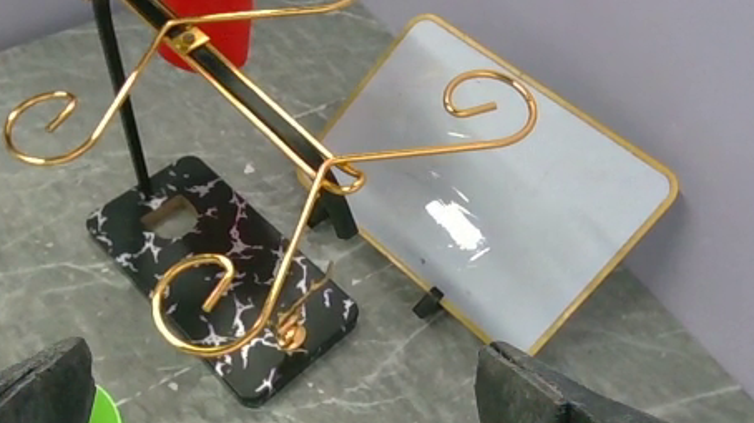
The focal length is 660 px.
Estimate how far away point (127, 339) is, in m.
0.601
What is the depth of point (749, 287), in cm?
54.9
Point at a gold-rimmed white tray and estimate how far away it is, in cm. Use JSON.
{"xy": [517, 229], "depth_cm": 58.7}
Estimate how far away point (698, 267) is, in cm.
58.7
